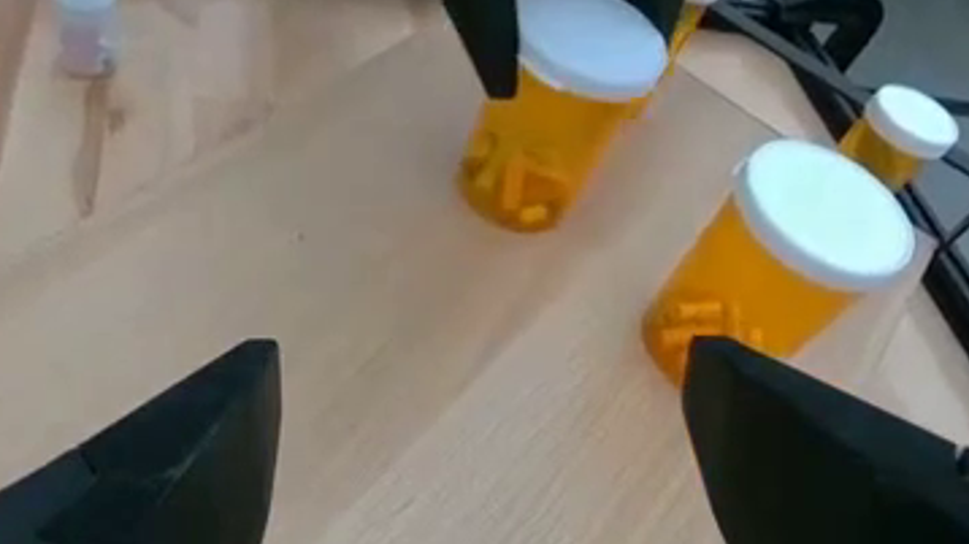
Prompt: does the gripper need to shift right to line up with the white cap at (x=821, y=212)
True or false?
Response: True

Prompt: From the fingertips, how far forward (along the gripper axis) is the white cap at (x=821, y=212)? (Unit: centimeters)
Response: 10.4

